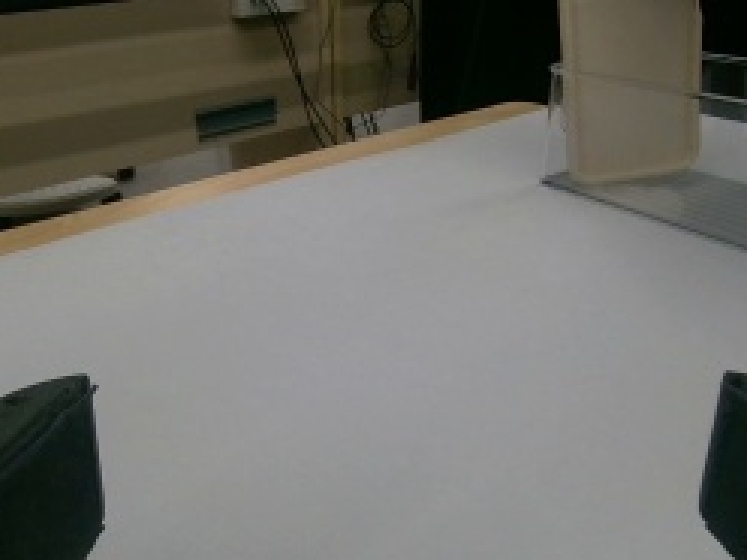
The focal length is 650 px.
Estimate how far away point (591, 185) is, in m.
0.424
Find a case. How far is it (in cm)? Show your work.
Pixel: (628, 91)
Opposite edges: (564, 93), (697, 93)
Apparent size = 697 - 564 = 133 px
Physical size ≈ 7.4 cm
Distance = focal length · physical size / apparent size = 650 · 7.4 / 133 = 36.2 cm
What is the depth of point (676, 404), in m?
0.241
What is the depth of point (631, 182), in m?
0.418
